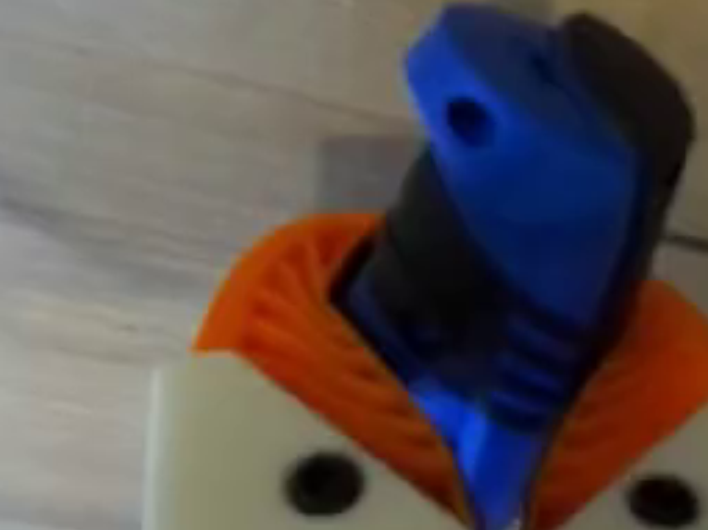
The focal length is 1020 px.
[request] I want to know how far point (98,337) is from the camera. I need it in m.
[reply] Depth: 0.247 meters.
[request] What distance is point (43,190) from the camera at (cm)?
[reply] Looks like 22.7 centimeters.
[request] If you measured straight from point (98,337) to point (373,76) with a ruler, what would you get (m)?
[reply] Approximately 0.092 meters.
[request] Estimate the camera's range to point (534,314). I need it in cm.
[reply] The camera is 16.9 centimeters from point (534,314).
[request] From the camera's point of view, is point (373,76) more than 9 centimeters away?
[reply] Yes.
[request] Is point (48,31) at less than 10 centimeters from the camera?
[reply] No.
